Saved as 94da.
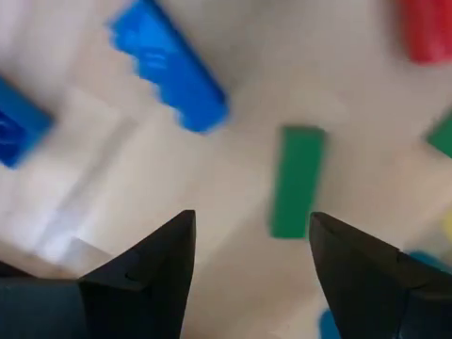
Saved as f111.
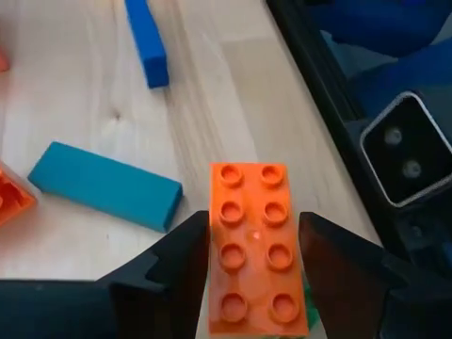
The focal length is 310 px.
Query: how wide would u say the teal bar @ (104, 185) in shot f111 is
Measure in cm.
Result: 2.6 cm
